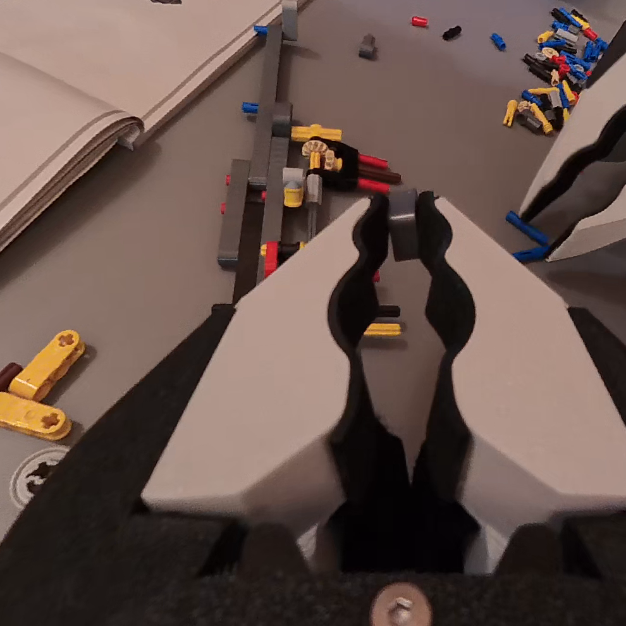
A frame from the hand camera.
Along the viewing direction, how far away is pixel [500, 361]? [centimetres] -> 8.1
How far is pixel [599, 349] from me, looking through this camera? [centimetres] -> 8.1
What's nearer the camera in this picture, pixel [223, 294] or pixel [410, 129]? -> pixel [223, 294]
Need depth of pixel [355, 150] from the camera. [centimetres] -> 24.0
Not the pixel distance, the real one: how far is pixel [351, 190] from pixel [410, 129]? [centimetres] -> 6.0
